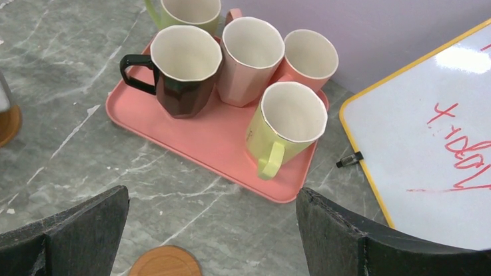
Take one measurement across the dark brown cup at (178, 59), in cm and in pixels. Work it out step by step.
Real size ~ 10.0 cm
Opposite edges: (154, 95), (200, 29)
Size in pixels = sqrt((200 - 154)**2 + (95 - 29)**2) = 80 px
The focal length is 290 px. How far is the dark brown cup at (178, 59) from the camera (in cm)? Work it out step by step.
Distance = focal length * real size / size in pixels = 290 * 10.0 / 80 = 36.2 cm
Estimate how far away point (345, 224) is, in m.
0.092
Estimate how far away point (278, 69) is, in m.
0.393
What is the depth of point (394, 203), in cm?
40.7
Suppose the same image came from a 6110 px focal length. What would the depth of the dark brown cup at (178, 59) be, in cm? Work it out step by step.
Distance = focal length * real size / size in pixels = 6110 * 10.0 / 80 = 763.8 cm
